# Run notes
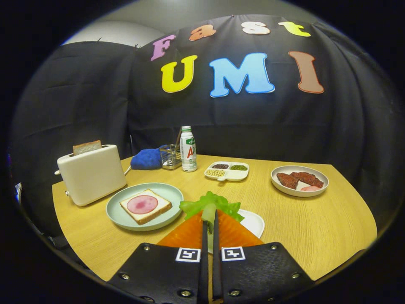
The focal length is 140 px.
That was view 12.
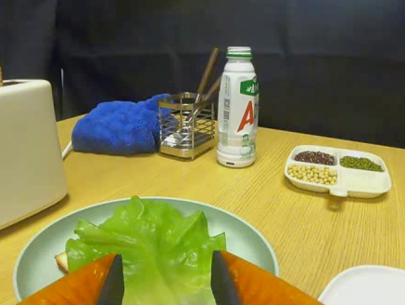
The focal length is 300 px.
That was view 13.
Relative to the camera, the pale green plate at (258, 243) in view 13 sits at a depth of 9.7 inches.
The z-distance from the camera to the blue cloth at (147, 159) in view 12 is 23.7 inches.
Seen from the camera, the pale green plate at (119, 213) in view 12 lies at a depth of 10.4 inches.
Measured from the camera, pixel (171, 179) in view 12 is 20.0 inches away.
